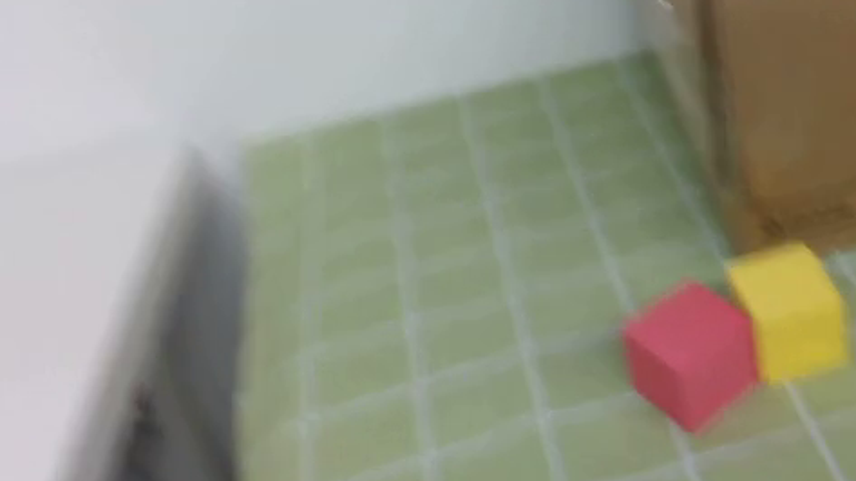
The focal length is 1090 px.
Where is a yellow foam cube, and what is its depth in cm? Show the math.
Pixel: (782, 286)
Edges: (772, 250), (813, 372)
Size in pixels = sqrt((813 - 772)**2 + (372 - 250)**2) = 129 px
True size ~ 5.1 cm
Distance from the camera = focal length * true size / size in pixels = 1090 * 5.1 / 129 = 43.1 cm
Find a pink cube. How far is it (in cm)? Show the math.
Pixel: (690, 346)
Edges: (651, 304), (730, 400)
Size in pixels = sqrt((730 - 651)**2 + (400 - 304)**2) = 124 px
True size ~ 4.8 cm
Distance from the camera = focal length * true size / size in pixels = 1090 * 4.8 / 124 = 42.2 cm
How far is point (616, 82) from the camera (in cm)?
67.7
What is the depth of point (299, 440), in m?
0.464
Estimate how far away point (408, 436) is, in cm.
45.3
